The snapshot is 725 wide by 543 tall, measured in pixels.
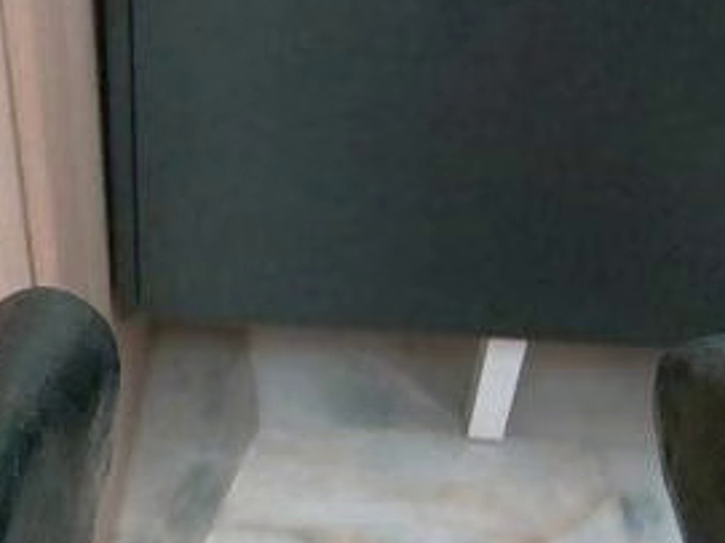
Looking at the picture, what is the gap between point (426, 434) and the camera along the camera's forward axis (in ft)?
3.86

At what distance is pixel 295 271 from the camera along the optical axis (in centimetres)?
90.6

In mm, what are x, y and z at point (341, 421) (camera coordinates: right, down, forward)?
(-27, 163, 1179)

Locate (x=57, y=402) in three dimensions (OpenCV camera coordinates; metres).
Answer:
(-0.023, 0.010, 0.081)

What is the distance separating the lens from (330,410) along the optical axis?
1192 mm

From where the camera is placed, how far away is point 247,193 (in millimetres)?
859

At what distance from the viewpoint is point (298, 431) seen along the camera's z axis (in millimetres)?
1160

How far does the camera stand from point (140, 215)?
2.842ft

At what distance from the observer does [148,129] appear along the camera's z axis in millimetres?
819

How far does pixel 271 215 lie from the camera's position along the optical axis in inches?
34.35

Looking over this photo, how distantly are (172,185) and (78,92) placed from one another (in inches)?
5.65

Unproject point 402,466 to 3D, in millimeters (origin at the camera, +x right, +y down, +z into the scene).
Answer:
(38, 205, 1137)

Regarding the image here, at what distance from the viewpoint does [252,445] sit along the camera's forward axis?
1138 mm
